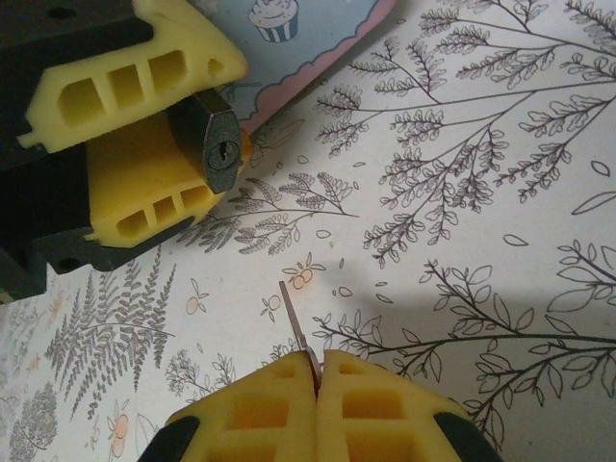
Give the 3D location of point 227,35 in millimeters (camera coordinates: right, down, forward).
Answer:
(-29, -68, 130)

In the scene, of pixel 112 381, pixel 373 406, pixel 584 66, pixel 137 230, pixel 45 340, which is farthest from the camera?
pixel 45 340

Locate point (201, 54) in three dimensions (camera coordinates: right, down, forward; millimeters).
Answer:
(-30, -48, 101)

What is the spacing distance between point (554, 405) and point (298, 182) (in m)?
0.107

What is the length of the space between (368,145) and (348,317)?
59 millimetres

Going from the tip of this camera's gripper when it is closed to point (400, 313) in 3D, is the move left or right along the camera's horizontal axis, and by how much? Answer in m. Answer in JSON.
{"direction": "right", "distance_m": 0.024}

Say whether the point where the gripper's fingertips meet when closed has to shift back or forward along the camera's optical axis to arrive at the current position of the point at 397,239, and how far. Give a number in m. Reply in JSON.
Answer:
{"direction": "forward", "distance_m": 0.019}

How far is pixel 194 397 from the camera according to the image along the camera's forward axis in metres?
0.147

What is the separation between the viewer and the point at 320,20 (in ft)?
0.431

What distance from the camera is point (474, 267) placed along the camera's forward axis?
9.5 centimetres

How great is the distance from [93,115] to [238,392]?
0.073 metres

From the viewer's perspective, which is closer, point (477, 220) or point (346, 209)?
point (477, 220)

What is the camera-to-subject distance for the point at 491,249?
0.308 ft

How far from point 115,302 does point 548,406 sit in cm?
21.8

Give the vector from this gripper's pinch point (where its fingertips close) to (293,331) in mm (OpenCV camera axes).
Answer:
(-7, -2, 33)

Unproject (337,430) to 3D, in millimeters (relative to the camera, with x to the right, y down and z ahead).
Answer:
(4, 32, 59)

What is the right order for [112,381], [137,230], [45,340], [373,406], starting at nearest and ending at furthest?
[373,406] → [137,230] → [112,381] → [45,340]

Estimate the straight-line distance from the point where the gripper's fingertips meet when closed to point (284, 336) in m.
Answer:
0.036

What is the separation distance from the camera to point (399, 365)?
99 millimetres

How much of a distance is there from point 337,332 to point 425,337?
1.11 inches

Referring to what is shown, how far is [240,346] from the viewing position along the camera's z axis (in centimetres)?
14.0

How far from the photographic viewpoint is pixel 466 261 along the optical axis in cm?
9.7

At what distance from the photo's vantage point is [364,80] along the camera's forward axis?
145mm

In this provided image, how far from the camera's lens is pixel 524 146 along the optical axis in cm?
9.7

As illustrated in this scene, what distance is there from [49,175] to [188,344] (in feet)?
0.281

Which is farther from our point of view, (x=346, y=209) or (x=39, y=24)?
(x=346, y=209)
